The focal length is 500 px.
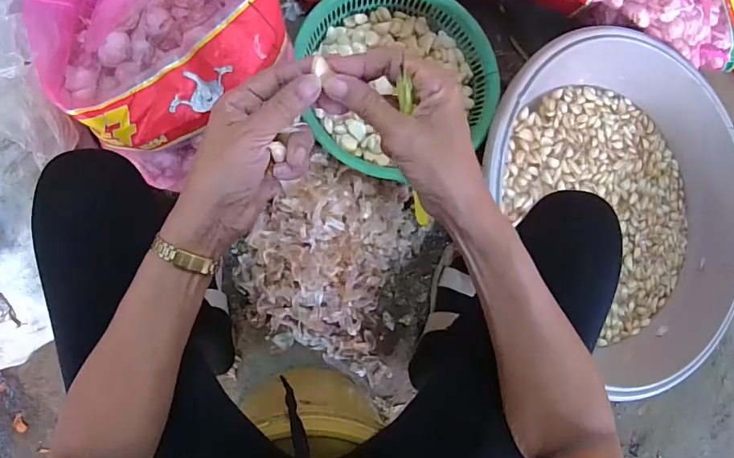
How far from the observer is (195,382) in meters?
0.434

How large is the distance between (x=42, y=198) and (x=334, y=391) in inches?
21.50

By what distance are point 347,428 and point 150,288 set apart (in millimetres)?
303

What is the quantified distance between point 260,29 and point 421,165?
0.295 m

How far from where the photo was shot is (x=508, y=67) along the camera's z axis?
0.824m

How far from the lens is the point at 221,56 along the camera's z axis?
1.625ft

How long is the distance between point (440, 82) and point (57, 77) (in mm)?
403

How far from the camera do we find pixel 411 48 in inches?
30.24

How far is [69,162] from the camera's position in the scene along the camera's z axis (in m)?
0.358

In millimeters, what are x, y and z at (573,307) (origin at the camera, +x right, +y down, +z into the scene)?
(183, 67, 406)

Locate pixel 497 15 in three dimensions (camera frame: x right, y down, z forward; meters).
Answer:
(0.264, -0.406, 0.877)

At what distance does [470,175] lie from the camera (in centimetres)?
31.9

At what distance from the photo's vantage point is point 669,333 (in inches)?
32.28

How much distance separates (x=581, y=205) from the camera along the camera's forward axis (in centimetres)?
42.0

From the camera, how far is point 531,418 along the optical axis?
34.0 cm

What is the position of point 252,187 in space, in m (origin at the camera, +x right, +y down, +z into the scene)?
(-0.073, -0.027, 0.315)

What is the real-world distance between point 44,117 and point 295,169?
13.08 inches

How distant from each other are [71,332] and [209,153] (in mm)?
205
